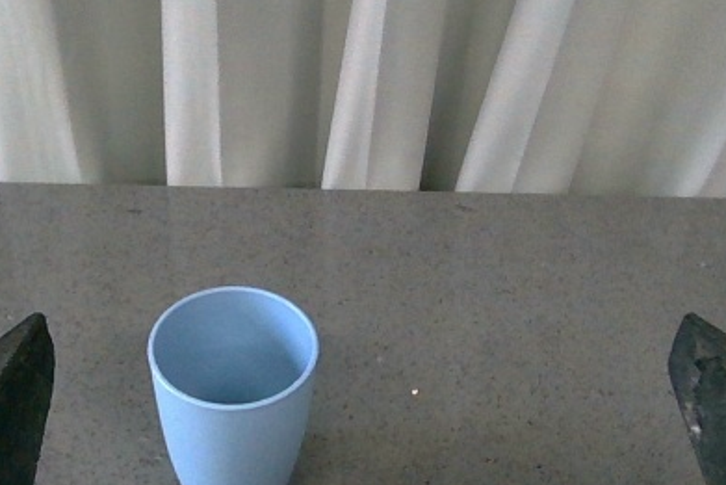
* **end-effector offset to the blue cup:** 4 cm to the left, 20 cm down, 22 cm forward
